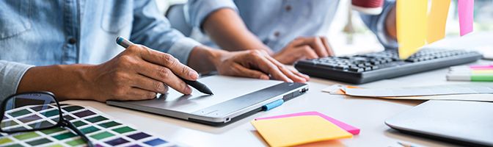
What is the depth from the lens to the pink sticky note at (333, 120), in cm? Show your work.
Edge pixels: (257, 118), (359, 133)
True span across the view: about 11.3 cm
Apparent span = sqrt((359 - 257)^2 + (133 - 118)^2) = 103 px
Focal length: about 450 px
Depth = focal length * true span / apparent span = 450 * 11.3 / 103 = 49.4 cm
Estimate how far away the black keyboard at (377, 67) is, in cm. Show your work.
Edge pixels: (304, 73), (478, 53)
True span across the view: about 32.9 cm
Apparent span = sqrt((478 - 304)^2 + (73 - 53)^2) = 175 px
Depth = focal length * true span / apparent span = 450 * 32.9 / 175 = 84.6 cm
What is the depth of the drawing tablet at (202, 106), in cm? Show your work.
Edge pixels: (106, 101), (288, 100)
True span across the view: about 23.0 cm
Apparent span = sqrt((288 - 106)^2 + (101 - 100)^2) = 182 px
Depth = focal length * true span / apparent span = 450 * 23.0 / 182 = 56.9 cm
